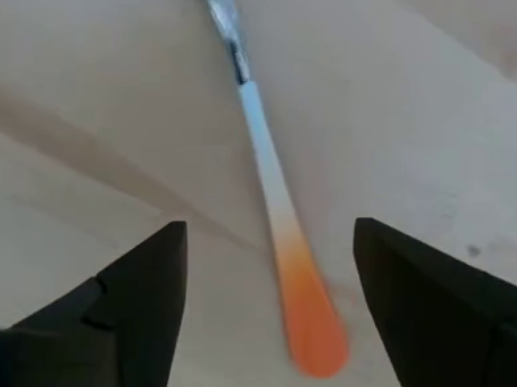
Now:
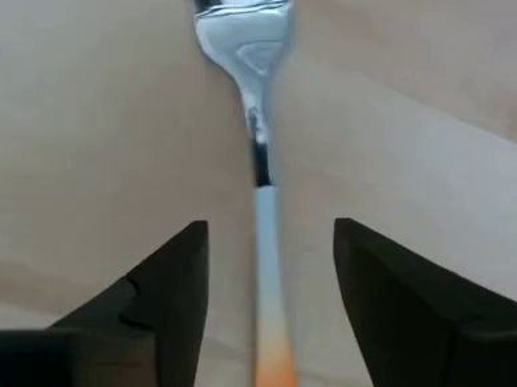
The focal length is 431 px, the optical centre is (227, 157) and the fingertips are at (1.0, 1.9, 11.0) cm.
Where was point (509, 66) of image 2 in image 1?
[511, 3]
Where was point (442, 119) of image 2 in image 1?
[441, 43]
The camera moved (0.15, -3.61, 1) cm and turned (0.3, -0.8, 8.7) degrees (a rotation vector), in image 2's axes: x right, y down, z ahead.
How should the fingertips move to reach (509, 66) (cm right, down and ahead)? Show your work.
In image 1: (511, 3)
Lens distortion: small
With the camera's turn undone = (511, 3) rotated by (-0.3, 0.8, -8.7) degrees = (492, -38)
Shift in y = -38 - 66 = -104 px
Pixels from centre = -38 - 157 = -195 px
Depth = (focal length * move down - pixels from centre * move ahead) / shift = (431 * (-3.61) - (-195) * 1) / (-104) = (-1555.91 - (-195)) / (-104) = -1360.91 / (-104) = 13.1 cm
Right of the camera = (x - centre x) * depth / focal length = (509 - 227) * 13.1 / 431 = 8.6 cm
Down from the camera = (y - centre y) * depth / focal length = (66 - 157) * 13.1 / 431 = -2.8 cm
From the fingertips = (right, down, depth) - fingertips = (8.6, -2.8, 13.1) - (1.0, 1.9, 11.0) = (7.6, -4.7, 2.1) cm
Between the fingers? no
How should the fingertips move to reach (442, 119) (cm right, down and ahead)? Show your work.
In image 1: (441, 43)
Lens distortion: small
With the camera's turn undone = (441, 43) rotated by (-0.3, 0.8, -8.7) degrees = (428, 13)
Shift in y = 13 - 119 = -106 px
Pixels from centre = 13 - 157 = -144 px
Depth = (focal length * move down - pixels from centre * move ahead) / shift = (431 * (-3.61) - (-144) * 1) / (-106) = (-1555.91 - (-144)) / (-106) = -1411.91 / (-106) = 13.3 cm
Right of the camera = (x - centre x) * depth / focal length = (442 - 227) * 13.3 / 431 = 6.6 cm
Down from the camera = (y - centre y) * depth / focal length = (119 - 157) * 13.3 / 431 = -1.2 cm
From the fingertips = (right, down, depth) - fingertips = (6.6, -1.2, 13.3) - (1.0, 1.9, 11.0) = (5.6, -3.1, 2.3) cm
Between the fingers? no
